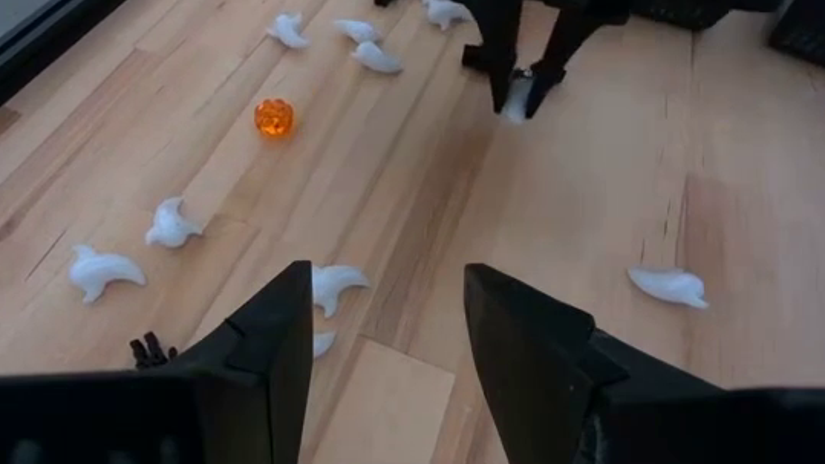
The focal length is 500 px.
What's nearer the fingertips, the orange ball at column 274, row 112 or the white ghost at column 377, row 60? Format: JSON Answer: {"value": "orange ball"}
